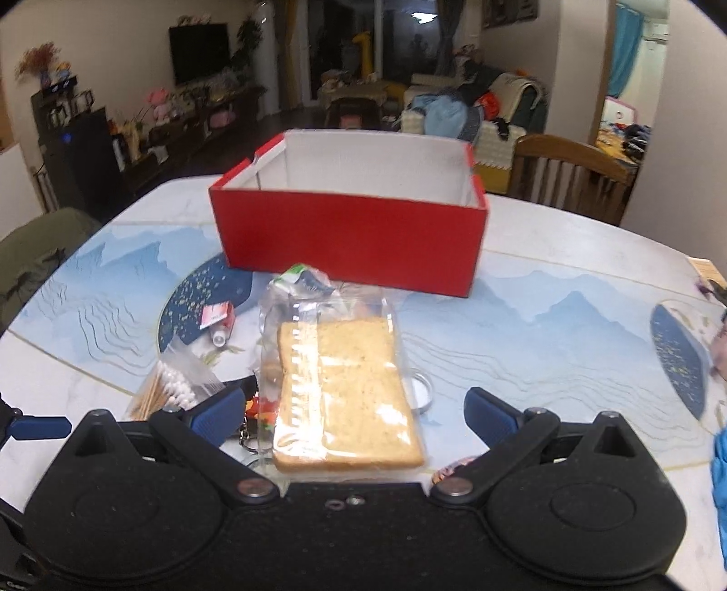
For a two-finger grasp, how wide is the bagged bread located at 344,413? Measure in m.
0.072 metres
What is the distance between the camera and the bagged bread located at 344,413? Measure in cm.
18.2 centimetres
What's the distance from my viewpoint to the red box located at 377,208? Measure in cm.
29.3 centimetres
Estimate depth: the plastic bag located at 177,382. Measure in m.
0.224 metres
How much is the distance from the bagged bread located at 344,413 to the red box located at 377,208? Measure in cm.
18.6 centimetres
